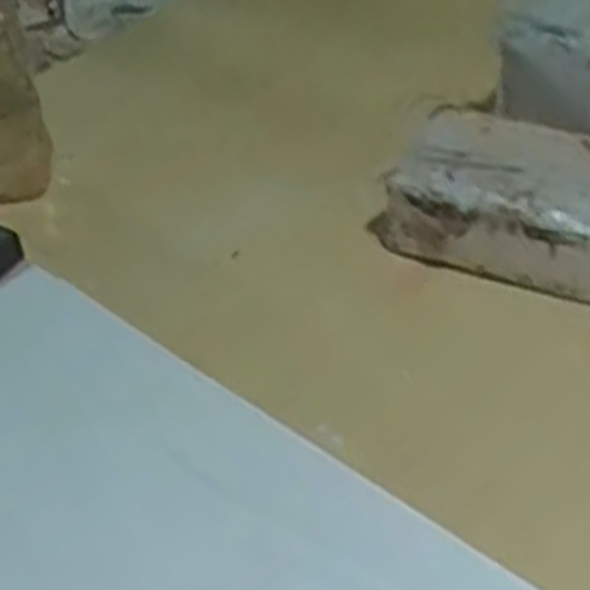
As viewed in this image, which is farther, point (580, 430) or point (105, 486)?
point (580, 430)

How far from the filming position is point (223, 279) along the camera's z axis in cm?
63.6

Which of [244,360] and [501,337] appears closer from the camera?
[244,360]

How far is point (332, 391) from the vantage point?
2.199 ft

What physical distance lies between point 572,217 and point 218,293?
0.229 metres

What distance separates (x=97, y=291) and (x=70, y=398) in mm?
103

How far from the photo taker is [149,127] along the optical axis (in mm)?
843

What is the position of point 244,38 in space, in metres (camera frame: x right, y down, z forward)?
(-0.042, -0.212, 0.944)

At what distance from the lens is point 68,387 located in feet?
1.788

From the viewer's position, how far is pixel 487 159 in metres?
0.735

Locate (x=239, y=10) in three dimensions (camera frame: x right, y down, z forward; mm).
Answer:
(-47, -239, 965)

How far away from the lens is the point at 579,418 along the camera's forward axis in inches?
25.78

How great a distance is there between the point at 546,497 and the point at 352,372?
0.145 meters

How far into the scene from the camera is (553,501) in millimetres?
599

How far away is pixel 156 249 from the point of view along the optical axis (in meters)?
0.619

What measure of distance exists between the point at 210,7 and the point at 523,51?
0.306 meters

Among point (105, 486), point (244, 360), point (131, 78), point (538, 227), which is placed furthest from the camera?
point (131, 78)

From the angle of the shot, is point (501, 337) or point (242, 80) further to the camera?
point (242, 80)

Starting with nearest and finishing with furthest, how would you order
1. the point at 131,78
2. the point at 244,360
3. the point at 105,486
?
the point at 105,486
the point at 244,360
the point at 131,78

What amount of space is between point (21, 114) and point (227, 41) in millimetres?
233

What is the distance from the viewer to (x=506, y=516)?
0.585 metres

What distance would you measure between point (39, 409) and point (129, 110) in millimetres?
359

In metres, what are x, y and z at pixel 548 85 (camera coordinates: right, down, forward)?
(0.176, -0.145, 0.788)
